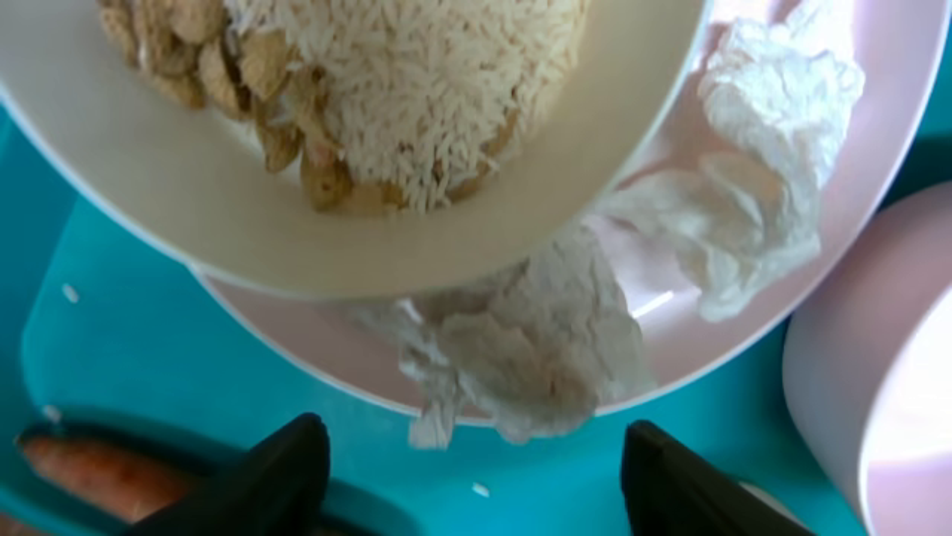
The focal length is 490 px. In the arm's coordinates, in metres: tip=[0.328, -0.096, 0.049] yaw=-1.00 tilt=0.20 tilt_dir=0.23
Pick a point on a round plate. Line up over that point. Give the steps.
Round plate: pixel (348, 358)
Going straight down, the gripper lands at: (469, 409)
Gap right in the picture ≈ -0.029 m
Gap up in the picture ≈ 0.002 m
Picture right, in the arm's axes = (cos(yaw), sin(yaw)) = (cos(-1.00), sin(-1.00)) = (0.540, -0.841)
Picture up, in the arm's axes = (-sin(yaw), cos(yaw)) = (0.841, 0.540)
Move = gap right · picture right + gap up · picture up = -0.029 · (0.540, -0.841) + 0.002 · (0.841, 0.540) = (-0.014, 0.025) m
Goal = tip + move = (0.328, -0.096) + (-0.014, 0.025) = (0.314, -0.071) m
Distance to move = √((-0.014)² + 0.025²) = 0.029 m
Lined up to begin with (within 0.02 m)? 0.029 ≥ 0.02, so no
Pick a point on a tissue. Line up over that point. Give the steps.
Tissue: pixel (732, 210)
Going straight down, the gripper lands at: (469, 409)
Gap right in the picture ≈ 0.065 m
Gap up in the picture ≈ 0.042 m
Picture right, in the arm's axes = (cos(yaw), sin(yaw)) = (cos(-1.00), sin(-1.00)) = (0.540, -0.841)
Picture up, in the arm's axes = (-sin(yaw), cos(yaw)) = (0.841, 0.540)
Move = gap right · picture right + gap up · picture up = 0.065 · (0.540, -0.841) + 0.042 · (0.841, 0.540) = (0.070, -0.032) m
Goal = tip + move = (0.328, -0.096) + (0.070, -0.032) = (0.398, -0.128) m
Distance to move = √(0.070² + (-0.032)²) = 0.077 m
Lined up to begin with (within 0.02 m)? 0.077 ≥ 0.02, so no
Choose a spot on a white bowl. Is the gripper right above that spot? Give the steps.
White bowl: pixel (153, 158)
Going straight down, the gripper lands at: (469, 409)
Gap right in the picture ≈ -0.061 m
Gap up in the picture ≈ 0.053 m
Picture right, in the arm's axes = (cos(yaw), sin(yaw)) = (cos(-1.00), sin(-1.00)) = (0.540, -0.841)
Picture up, in the arm's axes = (-sin(yaw), cos(yaw)) = (0.841, 0.540)
Move = gap right · picture right + gap up · picture up = -0.061 · (0.540, -0.841) + 0.053 · (0.841, 0.540) = (0.012, 0.080) m
Goal = tip + move = (0.328, -0.096) + (0.012, 0.080) = (0.340, -0.016) m
Distance to move = √(0.012² + 0.080²) = 0.081 m
Lined up (within 0.02 m)? 0.081 ≥ 0.02, so no
